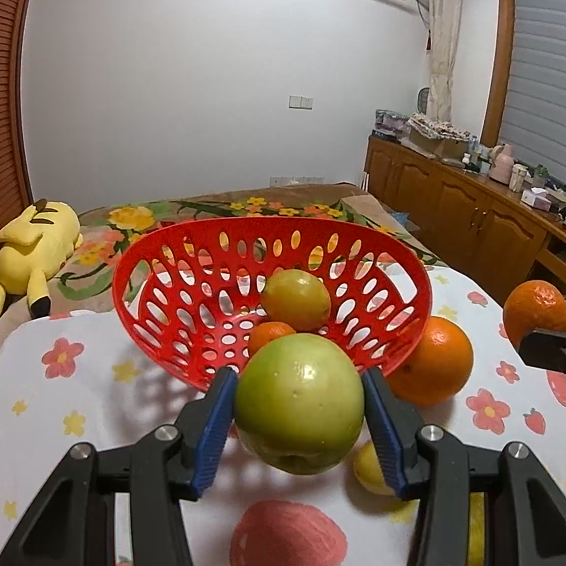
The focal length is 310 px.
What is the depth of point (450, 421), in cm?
24.0
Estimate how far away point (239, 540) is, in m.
0.150
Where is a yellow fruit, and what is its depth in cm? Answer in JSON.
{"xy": [371, 469], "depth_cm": 17.1}
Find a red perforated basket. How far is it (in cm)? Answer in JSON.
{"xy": [185, 322], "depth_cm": 27.4}
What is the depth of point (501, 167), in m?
1.346
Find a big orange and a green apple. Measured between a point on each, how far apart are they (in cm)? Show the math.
Big orange: at (433, 368), depth ≈ 21.2 cm
Green apple: at (299, 405), depth ≈ 9.5 cm
Offset across the image ≈ 10.3 cm
Depth offset = 21.2 - 9.5 = 11.7 cm
Distance = √(offset across the image² + depth offset²) = √(10.3² + 11.7²) = 15.6 cm
